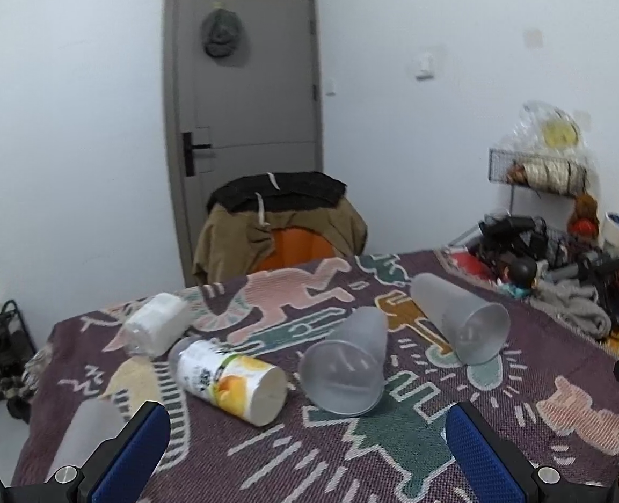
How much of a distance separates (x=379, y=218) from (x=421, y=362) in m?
1.24

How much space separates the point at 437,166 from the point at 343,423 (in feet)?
3.68

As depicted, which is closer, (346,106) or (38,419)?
(38,419)

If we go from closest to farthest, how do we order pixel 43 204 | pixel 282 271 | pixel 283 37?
pixel 282 271, pixel 43 204, pixel 283 37

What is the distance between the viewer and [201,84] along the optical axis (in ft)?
5.00

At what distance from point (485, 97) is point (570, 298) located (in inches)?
30.22

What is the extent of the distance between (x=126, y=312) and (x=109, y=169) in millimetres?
1302

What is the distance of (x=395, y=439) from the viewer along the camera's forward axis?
0.897ft

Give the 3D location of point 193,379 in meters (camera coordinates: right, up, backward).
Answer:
(-0.121, -0.129, -0.309)

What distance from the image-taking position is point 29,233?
1269 mm

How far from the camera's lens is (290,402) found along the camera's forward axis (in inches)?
13.11

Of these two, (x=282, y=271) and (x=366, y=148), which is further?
(x=366, y=148)

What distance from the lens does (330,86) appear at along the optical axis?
5.658 feet

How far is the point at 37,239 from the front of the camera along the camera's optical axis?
1.30m

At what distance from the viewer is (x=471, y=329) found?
360 mm

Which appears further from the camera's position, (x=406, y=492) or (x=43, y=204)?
(x=43, y=204)

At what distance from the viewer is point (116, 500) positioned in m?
0.06

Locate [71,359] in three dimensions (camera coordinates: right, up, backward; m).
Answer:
(-0.356, -0.144, -0.379)

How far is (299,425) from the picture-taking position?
0.30 m

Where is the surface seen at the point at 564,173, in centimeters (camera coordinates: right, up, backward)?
(61.4, 22.2, -61.5)

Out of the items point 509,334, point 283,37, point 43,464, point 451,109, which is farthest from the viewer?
point 283,37

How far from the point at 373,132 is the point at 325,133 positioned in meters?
0.46

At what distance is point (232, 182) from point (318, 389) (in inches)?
39.07
